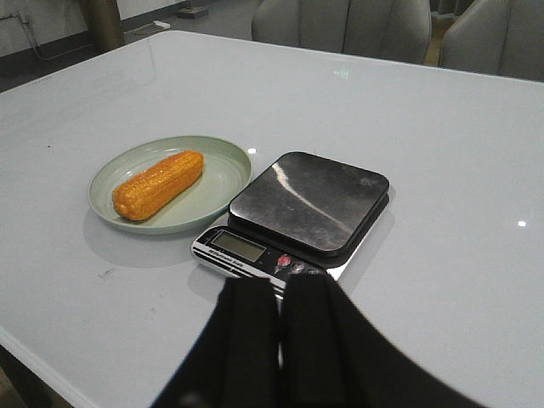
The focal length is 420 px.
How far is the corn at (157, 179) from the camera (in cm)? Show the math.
Real size: about 4.6 cm
Opposite edges: (149, 167), (170, 200)
Apparent size = sqrt((170 - 149)^2 + (200 - 167)^2) = 39 px
Depth = focal length * real size / apparent size = 420 * 4.6 / 39 = 49.5 cm
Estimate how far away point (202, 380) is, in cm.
7.5
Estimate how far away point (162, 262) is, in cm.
43.4
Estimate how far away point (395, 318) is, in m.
0.36
